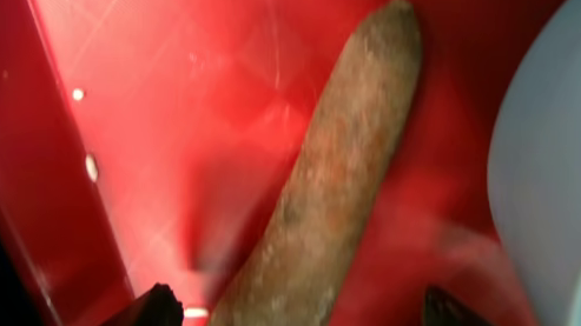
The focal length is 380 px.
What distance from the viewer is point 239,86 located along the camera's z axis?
8.5 cm

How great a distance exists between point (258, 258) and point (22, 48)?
0.211ft

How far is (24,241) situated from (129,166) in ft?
0.09

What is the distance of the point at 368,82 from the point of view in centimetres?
7.4

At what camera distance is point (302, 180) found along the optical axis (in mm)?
80

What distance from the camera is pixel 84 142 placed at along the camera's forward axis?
8.9 cm

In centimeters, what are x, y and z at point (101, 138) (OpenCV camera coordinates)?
(-4.3, -0.6, 8.9)

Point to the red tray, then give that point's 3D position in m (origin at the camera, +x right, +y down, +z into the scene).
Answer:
(147, 62), at (-0.030, -0.021, 0.082)

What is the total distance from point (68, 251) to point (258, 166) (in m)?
0.05

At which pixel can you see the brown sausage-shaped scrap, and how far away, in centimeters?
(338, 180), 7.6 centimeters

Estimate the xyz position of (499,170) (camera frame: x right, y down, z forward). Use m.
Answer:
(0.050, 0.002, 0.090)

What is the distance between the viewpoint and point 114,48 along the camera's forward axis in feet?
0.26

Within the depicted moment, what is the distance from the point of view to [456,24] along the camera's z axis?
81 millimetres

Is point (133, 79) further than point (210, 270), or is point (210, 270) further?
point (210, 270)

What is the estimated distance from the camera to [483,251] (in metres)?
0.11

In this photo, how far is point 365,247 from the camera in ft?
0.34

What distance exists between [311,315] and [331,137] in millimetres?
39
